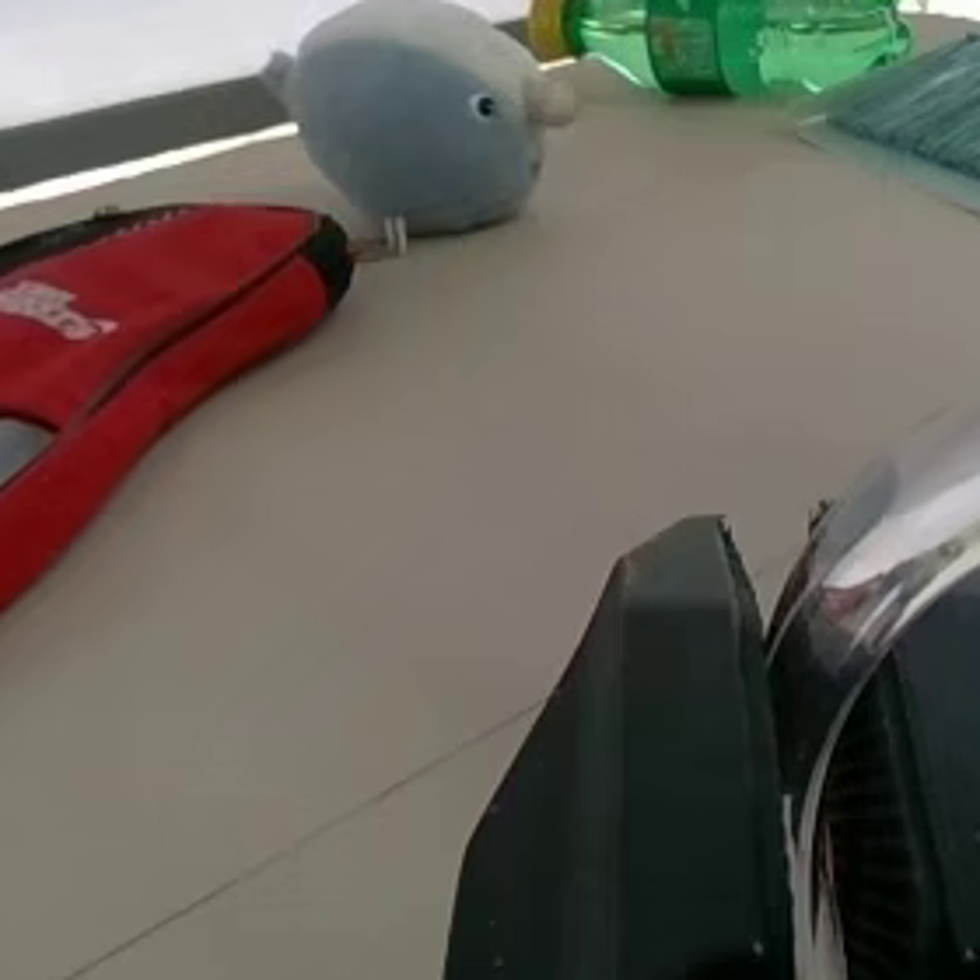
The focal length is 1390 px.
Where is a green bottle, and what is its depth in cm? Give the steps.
Pixel: (705, 19)
Endpoints: (529, 27), (896, 11)
Apparent span = sqrt((896 - 529)^2 + (27 - 11)^2) = 367 px
Physical span ≈ 15.5 cm
Depth = focal length * physical span / apparent span = 1390 * 15.5 / 367 = 58.7 cm
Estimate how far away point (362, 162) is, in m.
0.415
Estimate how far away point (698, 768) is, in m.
0.067
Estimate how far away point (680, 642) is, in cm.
7.5
